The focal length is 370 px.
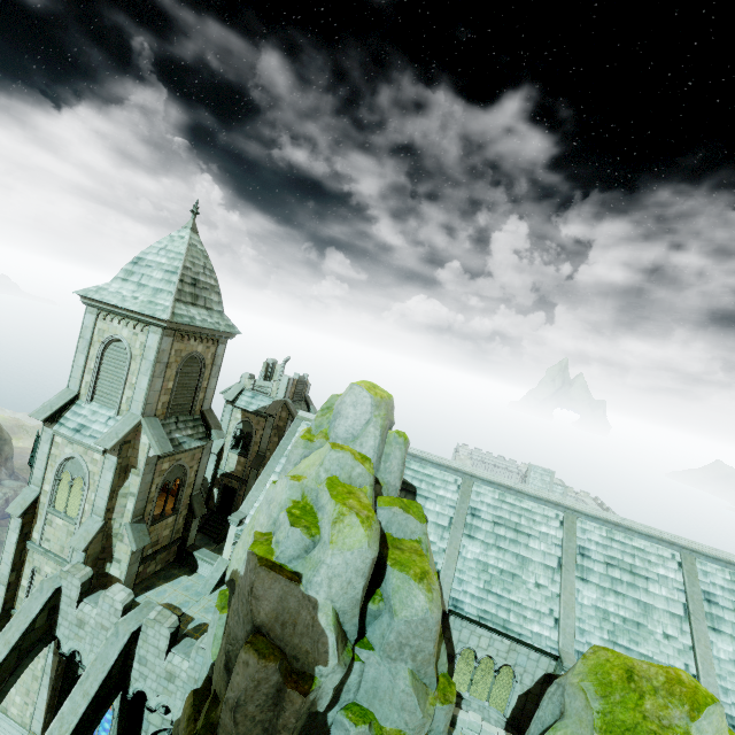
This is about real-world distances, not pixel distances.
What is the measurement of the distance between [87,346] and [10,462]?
62766 millimetres

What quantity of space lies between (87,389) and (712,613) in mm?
33307

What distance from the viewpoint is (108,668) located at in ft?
46.2

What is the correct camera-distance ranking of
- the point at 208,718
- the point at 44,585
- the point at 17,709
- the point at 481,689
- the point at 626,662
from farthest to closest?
1. the point at 481,689
2. the point at 17,709
3. the point at 44,585
4. the point at 208,718
5. the point at 626,662

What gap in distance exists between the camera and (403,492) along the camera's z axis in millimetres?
22703

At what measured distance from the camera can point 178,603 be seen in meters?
18.8

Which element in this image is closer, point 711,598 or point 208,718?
point 208,718

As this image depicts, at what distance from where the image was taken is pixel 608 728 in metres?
8.80

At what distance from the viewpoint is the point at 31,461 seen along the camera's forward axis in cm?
1833

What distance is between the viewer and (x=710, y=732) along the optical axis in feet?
27.9

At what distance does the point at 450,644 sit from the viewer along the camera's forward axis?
18.8 m

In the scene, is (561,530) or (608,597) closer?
(608,597)

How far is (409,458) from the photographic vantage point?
78.8ft

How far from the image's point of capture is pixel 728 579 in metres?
19.4

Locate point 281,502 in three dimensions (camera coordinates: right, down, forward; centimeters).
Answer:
(-278, 439, 1195)

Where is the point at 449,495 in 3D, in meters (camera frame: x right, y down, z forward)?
(5.02, 7.83, 22.48)

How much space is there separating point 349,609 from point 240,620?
10.4 feet

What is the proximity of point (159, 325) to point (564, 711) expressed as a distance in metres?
20.3

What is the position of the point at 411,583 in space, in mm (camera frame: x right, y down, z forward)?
(1299, 6360, 10797)

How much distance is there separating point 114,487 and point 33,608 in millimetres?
5213

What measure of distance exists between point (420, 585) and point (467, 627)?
10970mm

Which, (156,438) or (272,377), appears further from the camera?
(272,377)

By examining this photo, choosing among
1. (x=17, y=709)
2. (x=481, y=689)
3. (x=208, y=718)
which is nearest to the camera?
(x=208, y=718)
